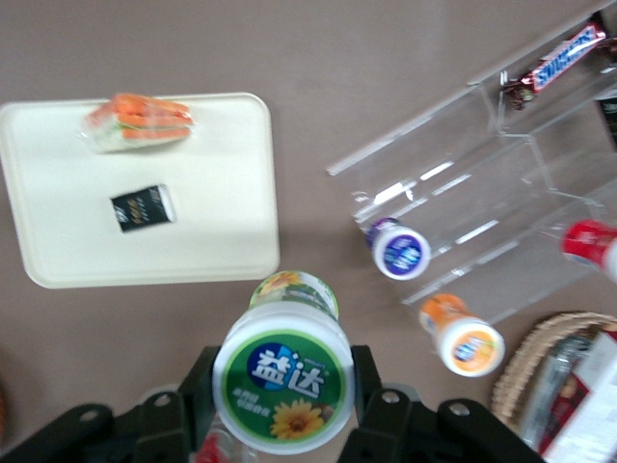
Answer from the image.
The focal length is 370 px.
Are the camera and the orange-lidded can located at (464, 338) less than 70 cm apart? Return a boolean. True
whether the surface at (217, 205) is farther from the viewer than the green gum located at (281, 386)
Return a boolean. True
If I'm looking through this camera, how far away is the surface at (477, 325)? 34.2 cm.
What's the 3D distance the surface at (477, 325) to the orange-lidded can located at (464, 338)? 1.7 cm.
